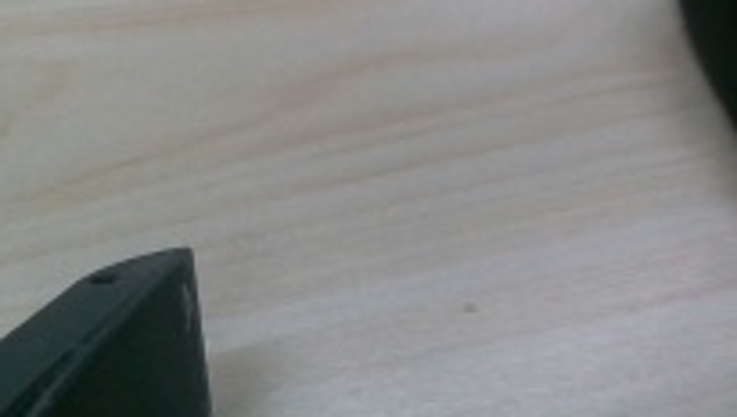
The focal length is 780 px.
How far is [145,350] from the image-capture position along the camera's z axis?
80mm

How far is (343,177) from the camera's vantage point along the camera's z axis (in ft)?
0.41

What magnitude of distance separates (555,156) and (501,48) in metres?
0.02

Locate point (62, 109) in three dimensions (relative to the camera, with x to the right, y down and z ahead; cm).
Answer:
(-5.0, -1.6, 13.6)

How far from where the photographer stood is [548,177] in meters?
0.12

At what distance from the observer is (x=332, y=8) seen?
0.14 metres

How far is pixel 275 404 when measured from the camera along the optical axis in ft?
0.35

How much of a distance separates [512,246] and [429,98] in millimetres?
31

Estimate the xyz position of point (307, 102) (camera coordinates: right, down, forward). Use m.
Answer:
(-0.010, -0.018, 0.133)

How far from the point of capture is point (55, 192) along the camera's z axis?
0.419ft

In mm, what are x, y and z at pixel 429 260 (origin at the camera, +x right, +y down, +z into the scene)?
(9, 8, 116)

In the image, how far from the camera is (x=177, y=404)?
87 mm

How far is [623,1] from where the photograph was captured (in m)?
0.14

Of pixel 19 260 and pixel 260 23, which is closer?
pixel 19 260

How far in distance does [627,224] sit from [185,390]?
2.69 inches

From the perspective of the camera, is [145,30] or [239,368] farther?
[145,30]

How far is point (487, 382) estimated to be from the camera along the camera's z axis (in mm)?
106

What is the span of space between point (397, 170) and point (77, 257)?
0.161ft

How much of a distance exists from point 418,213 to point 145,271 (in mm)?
47

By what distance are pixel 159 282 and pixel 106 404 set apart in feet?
0.05

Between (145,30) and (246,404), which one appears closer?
(246,404)
